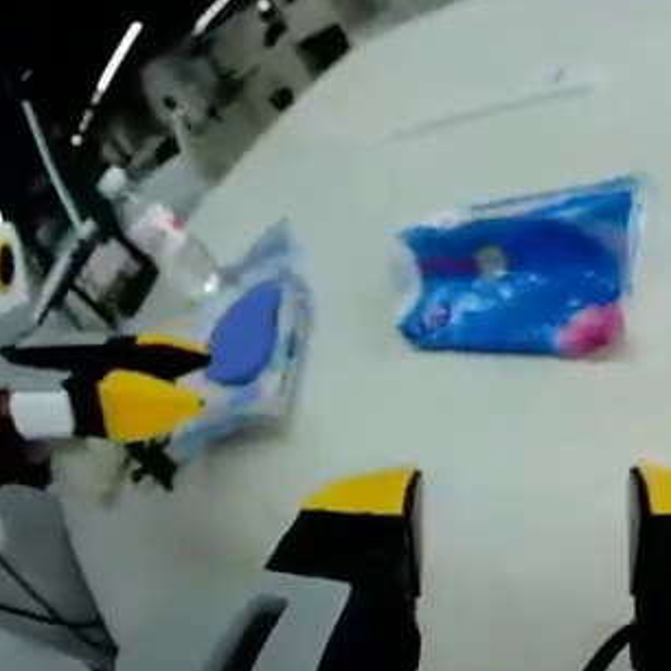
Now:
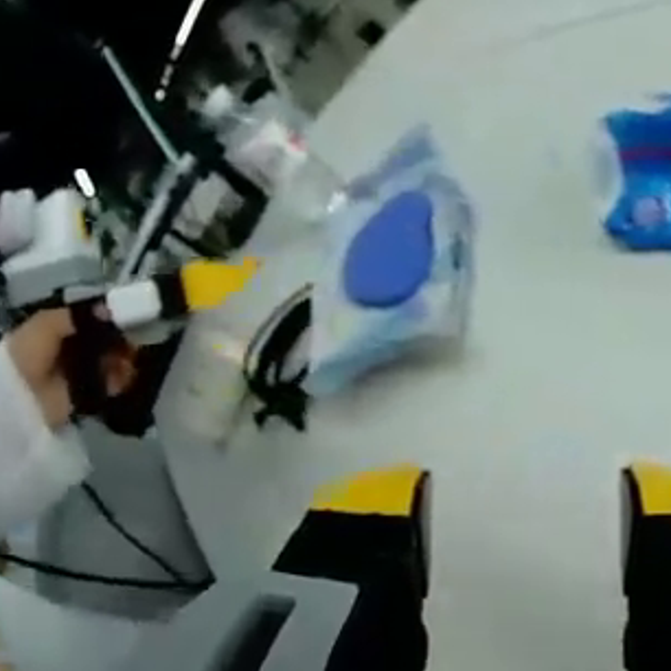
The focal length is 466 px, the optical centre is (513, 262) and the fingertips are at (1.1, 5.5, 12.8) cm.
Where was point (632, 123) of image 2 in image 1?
[427, 238]
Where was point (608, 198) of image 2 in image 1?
[406, 303]
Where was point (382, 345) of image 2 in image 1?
[228, 419]
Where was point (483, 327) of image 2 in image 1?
[308, 408]
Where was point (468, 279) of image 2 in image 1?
[299, 366]
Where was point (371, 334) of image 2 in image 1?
[221, 408]
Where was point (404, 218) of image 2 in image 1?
[257, 306]
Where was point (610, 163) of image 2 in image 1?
[408, 272]
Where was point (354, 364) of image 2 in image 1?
[206, 434]
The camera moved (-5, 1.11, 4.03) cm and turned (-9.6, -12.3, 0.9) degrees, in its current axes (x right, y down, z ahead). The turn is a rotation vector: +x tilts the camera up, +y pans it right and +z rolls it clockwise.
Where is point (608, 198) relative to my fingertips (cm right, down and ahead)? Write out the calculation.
Same point in image 1: (406, 303)
Lens distortion: small
Corrected for the turn = (406, 303) rotated by (9.6, 12.3, -0.9) degrees = (508, 225)
Parallax in x = 508 - 608 = -100 px
Pixels from centre = 508 - 513 = -5 px
Depth = (focal length * move right - pixels from centre * move ahead) / parallax = (466 * (-5) - (-5) * 4.03) / (-100) = (-2330 - (-20.15)) / (-100) = -2309.85 / (-100) = 23.1 cm
Right of the camera ~ 4.8 cm
Down from the camera ~ -3.3 cm
From the fingertips = (right, down, depth) - fingertips = (4.8, -3.3, 23.1) - (1.1, 5.5, 12.8) = (3.7, -8.8, 10.3) cm
Between the fingers? no
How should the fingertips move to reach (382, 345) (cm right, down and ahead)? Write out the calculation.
Same point in image 1: (228, 419)
Lens distortion: too large to triangulate
Depth by eye ~ 23.5 cm
Right of the camera ~ -6.9 cm
Down from the camera ~ 4.3 cm
From the fingertips = (right, down, depth) - fingertips = (-6.9, 4.3, 23.5) - (1.1, 5.5, 12.8) = (-8.0, -1.2, 10.7) cm
Between the fingers? no
